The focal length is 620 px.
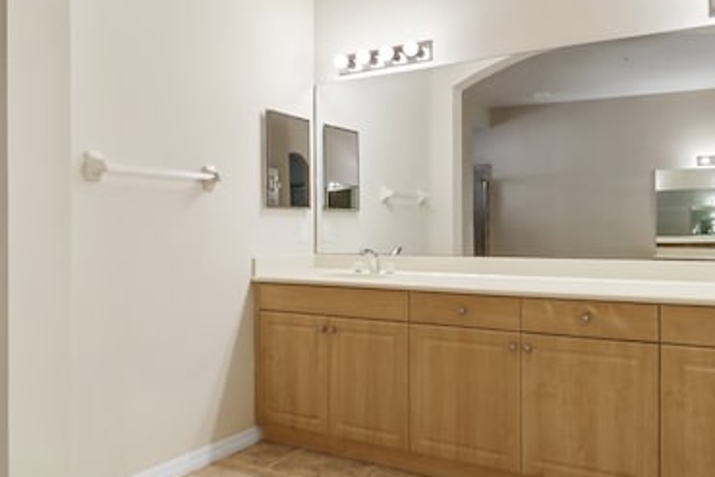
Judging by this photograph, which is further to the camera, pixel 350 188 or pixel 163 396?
pixel 350 188

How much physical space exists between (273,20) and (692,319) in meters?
2.47

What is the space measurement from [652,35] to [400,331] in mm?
1669

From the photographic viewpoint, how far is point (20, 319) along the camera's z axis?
1929mm

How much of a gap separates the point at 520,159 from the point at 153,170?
1.68 m

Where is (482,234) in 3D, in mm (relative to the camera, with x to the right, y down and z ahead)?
(623, -16, 3078)

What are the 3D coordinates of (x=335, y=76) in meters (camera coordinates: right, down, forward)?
(-0.12, -0.91, 3.58)

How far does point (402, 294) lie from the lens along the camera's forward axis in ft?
8.80

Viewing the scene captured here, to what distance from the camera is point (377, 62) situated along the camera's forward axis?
11.3 ft

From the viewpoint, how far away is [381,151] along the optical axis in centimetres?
341

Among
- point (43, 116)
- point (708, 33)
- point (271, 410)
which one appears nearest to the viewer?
point (43, 116)

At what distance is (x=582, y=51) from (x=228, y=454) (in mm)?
2500

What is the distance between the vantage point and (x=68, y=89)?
6.91 feet

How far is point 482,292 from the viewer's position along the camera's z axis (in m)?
2.45

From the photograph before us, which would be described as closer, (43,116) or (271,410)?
(43,116)

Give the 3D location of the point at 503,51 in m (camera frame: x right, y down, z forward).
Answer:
(0.72, -0.91, 3.06)

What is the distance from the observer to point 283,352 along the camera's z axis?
3.05m

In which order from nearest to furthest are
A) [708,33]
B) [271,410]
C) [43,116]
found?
[43,116] → [708,33] → [271,410]

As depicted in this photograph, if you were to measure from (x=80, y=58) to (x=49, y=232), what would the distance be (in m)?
0.75

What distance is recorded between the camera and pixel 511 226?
9.84 feet

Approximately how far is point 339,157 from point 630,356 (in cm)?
194

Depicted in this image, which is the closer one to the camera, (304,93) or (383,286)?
(383,286)

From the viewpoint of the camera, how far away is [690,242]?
2593 mm
